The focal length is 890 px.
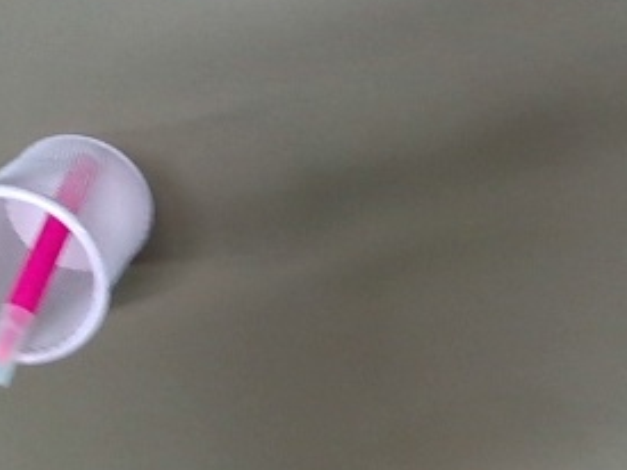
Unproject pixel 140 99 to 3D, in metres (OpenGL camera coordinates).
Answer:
(-0.093, 0.074, -0.483)

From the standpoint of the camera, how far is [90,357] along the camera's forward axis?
1.810 feet

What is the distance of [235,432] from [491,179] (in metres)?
0.227

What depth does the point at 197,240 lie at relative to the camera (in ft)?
1.687

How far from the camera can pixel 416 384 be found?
0.540 meters

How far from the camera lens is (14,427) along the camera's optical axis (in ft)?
1.894

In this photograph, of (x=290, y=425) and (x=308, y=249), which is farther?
(x=290, y=425)

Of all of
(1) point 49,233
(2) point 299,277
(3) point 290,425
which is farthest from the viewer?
(3) point 290,425

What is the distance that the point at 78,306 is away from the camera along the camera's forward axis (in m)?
0.468

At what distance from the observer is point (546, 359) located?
526mm

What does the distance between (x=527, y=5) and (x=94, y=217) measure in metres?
0.242

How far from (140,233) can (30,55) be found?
111 mm

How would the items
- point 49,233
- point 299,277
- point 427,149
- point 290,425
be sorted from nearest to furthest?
point 49,233 < point 427,149 < point 299,277 < point 290,425

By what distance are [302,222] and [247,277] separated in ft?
0.157

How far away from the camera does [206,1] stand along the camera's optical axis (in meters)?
0.458

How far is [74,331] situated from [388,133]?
0.190 meters

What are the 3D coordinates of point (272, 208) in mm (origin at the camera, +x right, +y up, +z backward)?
(-22, 15, -502)

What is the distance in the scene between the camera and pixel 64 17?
0.468 meters

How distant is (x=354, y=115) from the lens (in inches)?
18.75

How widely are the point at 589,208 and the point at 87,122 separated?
28.1cm

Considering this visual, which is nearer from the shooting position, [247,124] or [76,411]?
[247,124]

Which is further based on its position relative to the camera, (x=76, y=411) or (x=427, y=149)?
(x=76, y=411)

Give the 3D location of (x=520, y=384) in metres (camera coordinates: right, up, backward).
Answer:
(0.127, -0.091, -0.534)
